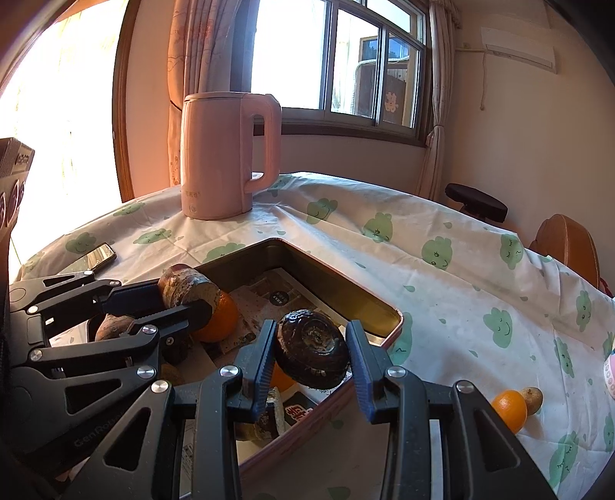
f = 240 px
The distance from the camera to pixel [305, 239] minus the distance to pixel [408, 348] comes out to 13.4 centimeters.
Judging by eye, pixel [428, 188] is 195.2 centimeters from the camera.
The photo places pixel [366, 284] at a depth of 24.4 centimeters.
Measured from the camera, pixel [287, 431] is 8.6 centimeters away.
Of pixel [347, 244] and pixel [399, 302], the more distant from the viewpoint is pixel [347, 244].
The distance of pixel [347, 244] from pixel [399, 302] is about 11.6 centimeters.
